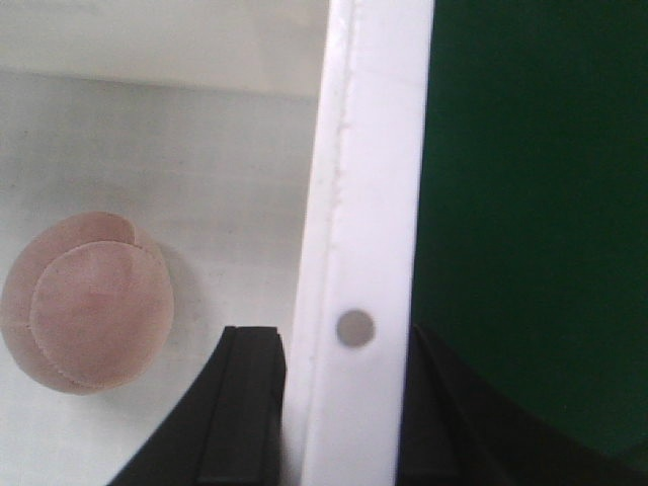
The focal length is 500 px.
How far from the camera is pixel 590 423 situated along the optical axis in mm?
333

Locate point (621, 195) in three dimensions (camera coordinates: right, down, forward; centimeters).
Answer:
(21.4, -2.4, 36.7)

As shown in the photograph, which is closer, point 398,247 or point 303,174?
point 398,247

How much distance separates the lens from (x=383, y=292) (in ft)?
0.261

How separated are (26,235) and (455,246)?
0.272 metres

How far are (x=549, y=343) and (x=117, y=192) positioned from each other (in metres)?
0.294

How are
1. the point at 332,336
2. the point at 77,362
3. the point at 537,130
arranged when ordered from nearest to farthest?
the point at 332,336, the point at 77,362, the point at 537,130

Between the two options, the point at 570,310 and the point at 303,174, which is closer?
the point at 303,174

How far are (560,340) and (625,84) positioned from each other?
0.200 meters

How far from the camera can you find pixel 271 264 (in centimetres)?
28.7

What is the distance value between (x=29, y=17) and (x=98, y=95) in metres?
0.066

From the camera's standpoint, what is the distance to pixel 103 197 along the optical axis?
0.973ft

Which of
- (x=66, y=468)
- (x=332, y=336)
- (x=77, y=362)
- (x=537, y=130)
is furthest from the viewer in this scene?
(x=537, y=130)

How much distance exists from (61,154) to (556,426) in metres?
0.356

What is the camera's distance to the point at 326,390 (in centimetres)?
7.7

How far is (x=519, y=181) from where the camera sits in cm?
36.9

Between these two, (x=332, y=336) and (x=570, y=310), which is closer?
(x=332, y=336)

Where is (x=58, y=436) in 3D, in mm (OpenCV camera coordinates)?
(-144, 113, 277)

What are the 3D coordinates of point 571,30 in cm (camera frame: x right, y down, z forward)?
(19.2, -15.4, 39.4)

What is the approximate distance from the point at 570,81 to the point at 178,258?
314mm

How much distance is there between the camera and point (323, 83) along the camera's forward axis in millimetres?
90

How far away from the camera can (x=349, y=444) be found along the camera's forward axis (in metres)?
0.075

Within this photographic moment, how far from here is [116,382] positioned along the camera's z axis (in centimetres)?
23.3
